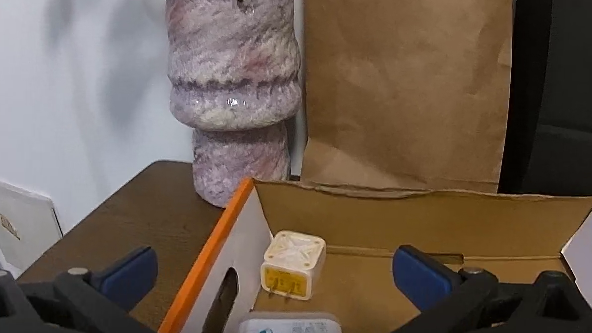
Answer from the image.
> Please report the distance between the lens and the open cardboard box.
29.6 cm.
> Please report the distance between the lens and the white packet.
19.0 cm.
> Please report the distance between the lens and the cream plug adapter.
25.7 cm.
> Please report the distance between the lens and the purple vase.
31.3 cm.
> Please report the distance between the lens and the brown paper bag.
31.5 cm.
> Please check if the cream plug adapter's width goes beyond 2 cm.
Yes.
